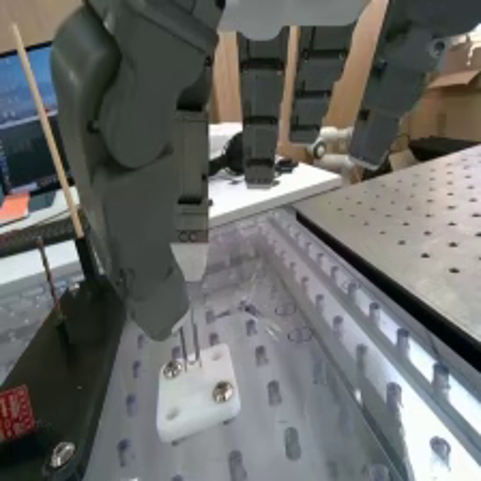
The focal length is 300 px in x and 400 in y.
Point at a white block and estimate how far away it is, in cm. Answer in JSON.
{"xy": [183, 413], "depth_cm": 13.9}
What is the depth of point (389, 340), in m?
0.16
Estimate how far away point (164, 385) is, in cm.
15.5
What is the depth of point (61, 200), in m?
1.22
